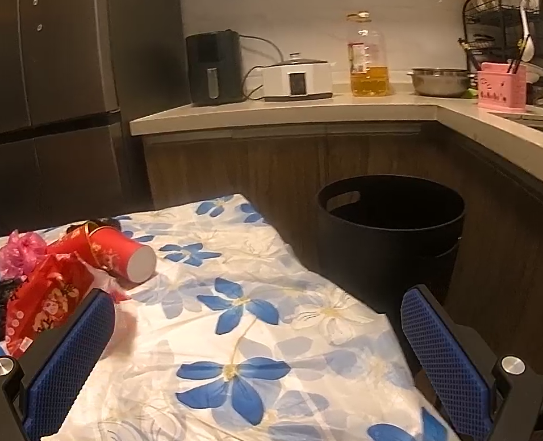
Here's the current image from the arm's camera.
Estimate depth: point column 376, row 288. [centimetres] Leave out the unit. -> 42.9
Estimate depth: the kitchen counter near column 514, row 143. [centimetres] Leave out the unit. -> 46.5
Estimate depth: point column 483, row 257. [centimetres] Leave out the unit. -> 66.5
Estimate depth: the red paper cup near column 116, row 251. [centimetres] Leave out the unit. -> 42.2
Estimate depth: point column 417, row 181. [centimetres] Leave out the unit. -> 56.0
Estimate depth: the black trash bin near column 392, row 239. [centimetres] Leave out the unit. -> 39.5
